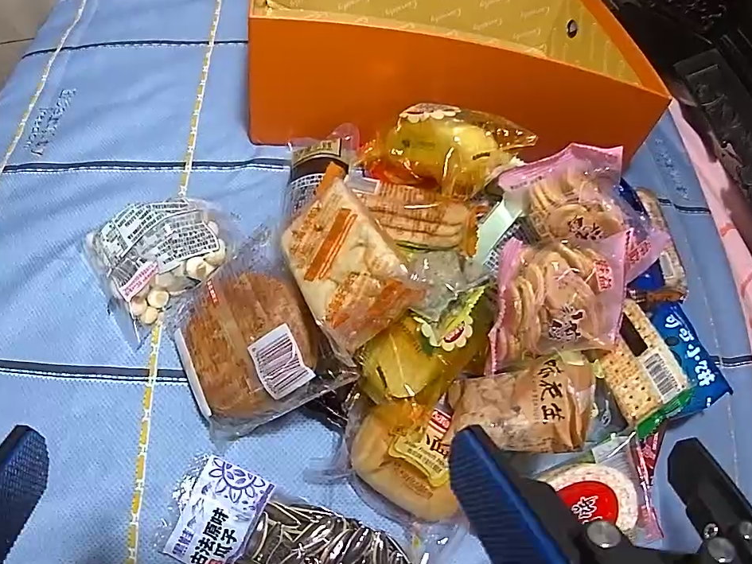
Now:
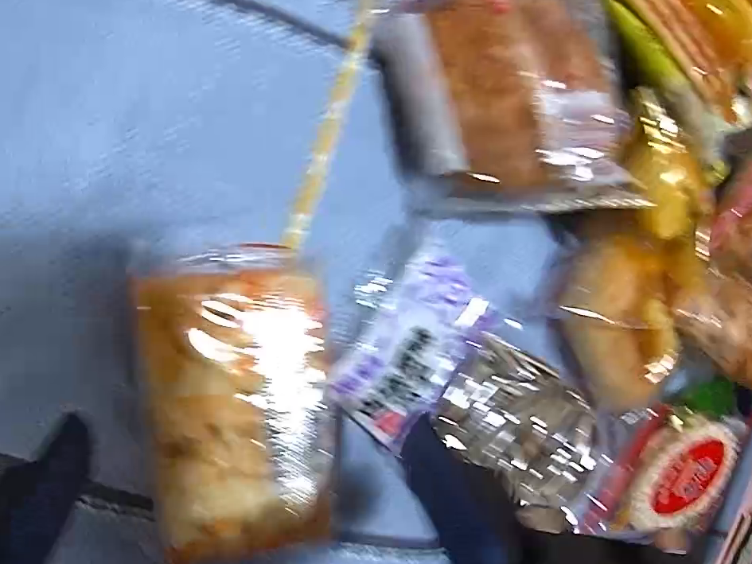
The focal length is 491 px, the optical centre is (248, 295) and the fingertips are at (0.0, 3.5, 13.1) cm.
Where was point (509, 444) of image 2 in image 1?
out of view
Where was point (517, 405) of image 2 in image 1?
[300, 539]
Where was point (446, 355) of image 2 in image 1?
[239, 520]
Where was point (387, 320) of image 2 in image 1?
[192, 508]
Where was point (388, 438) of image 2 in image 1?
out of view
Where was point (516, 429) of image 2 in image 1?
[304, 554]
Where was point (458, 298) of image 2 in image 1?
[240, 484]
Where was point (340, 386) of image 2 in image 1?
[173, 550]
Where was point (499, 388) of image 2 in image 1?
[285, 532]
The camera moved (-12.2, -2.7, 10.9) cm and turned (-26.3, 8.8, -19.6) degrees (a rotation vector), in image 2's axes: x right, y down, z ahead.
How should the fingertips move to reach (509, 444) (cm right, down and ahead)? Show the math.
Match in image 1: out of view, so can't triangulate
Depth by eye ≈ 13.8 cm
Right of the camera ≈ 8.5 cm
Down from the camera ≈ 4.8 cm
Offset = (right, down, depth) − fingertips = (8.5, 4.8, 13.8) − (0.0, 3.5, 13.1) = (8.5, 1.3, 0.7) cm
Would the fingertips close on that exact spot? no
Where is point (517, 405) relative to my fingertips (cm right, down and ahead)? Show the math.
Match in image 1: (300, 539)
Lens distortion: too large to triangulate
Depth by eye ≈ 14.0 cm
Right of the camera ≈ 8.8 cm
Down from the camera ≈ 3.6 cm
Offset = (right, down, depth) − fingertips = (8.8, 3.6, 14.0) − (0.0, 3.5, 13.1) = (8.8, 0.1, 0.9) cm
Would the fingertips close on that exact spot? no
